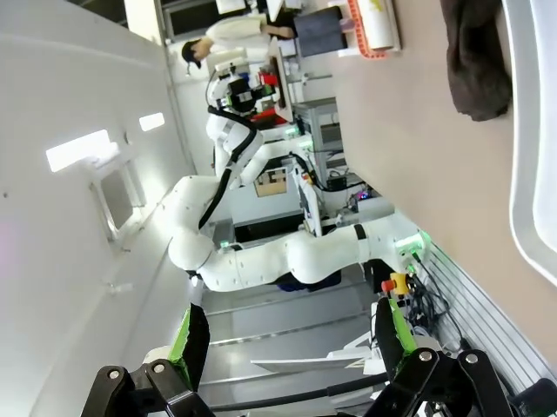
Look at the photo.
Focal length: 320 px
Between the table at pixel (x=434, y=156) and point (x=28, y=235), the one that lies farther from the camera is point (x=28, y=235).
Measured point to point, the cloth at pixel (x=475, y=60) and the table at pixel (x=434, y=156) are 0.21 m apart.
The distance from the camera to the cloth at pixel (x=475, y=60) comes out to 0.27 m.
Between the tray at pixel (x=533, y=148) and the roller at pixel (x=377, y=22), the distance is 0.33 m.
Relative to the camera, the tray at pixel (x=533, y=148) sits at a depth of 0.23 m.
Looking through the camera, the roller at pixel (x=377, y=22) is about 0.43 m away.
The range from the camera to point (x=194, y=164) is 5.47 m.
